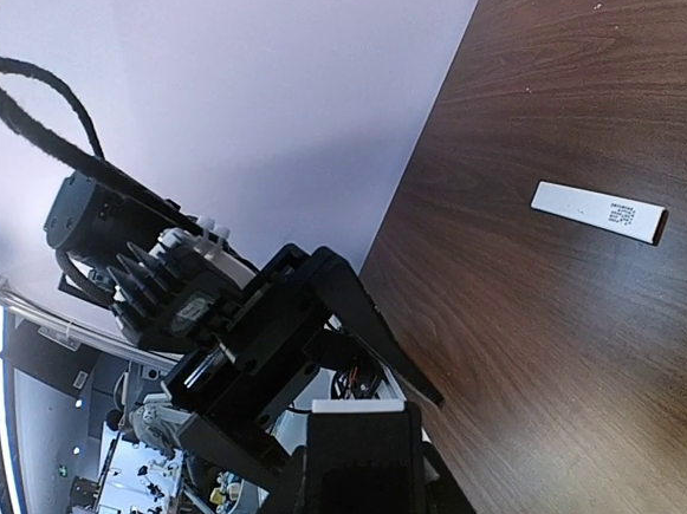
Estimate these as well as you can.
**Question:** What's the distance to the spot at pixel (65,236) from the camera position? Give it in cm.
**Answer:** Approximately 16.5 centimetres.

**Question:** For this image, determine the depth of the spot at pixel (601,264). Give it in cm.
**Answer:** The depth is 27.4 centimetres.

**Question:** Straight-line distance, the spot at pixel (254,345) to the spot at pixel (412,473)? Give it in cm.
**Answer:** It's about 11.9 centimetres.

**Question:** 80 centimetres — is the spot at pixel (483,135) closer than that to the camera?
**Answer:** yes

